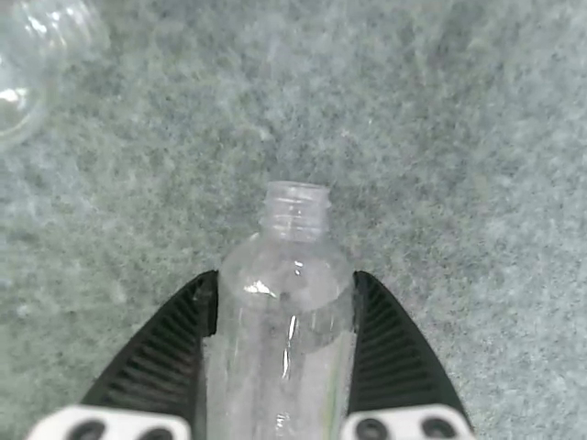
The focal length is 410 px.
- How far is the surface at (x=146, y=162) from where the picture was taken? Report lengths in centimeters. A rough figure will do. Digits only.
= 14
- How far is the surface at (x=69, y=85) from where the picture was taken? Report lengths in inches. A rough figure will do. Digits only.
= 5
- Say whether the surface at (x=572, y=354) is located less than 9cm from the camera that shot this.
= no
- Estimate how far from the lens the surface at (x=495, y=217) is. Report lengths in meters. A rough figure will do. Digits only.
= 0.16
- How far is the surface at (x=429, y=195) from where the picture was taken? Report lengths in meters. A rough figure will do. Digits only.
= 0.16
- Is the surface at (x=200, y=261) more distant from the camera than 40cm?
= no
